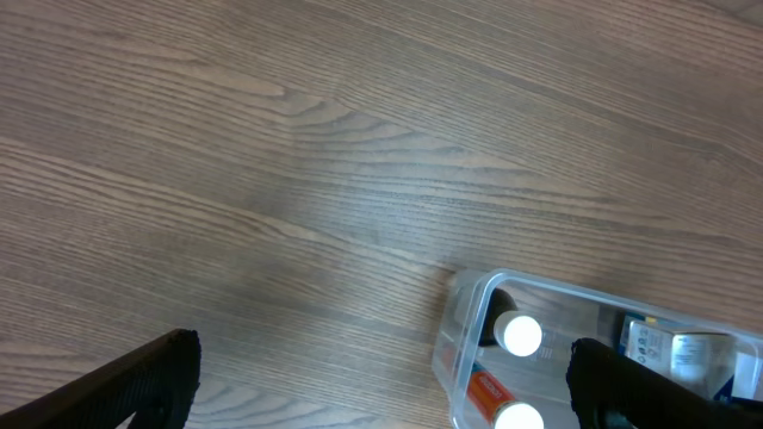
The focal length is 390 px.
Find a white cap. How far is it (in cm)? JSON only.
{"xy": [518, 331], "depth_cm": 28.1}
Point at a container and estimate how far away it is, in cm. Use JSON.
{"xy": [576, 311], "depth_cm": 41.7}
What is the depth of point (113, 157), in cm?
34.3
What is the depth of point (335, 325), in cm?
37.3
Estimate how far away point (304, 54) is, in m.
0.37
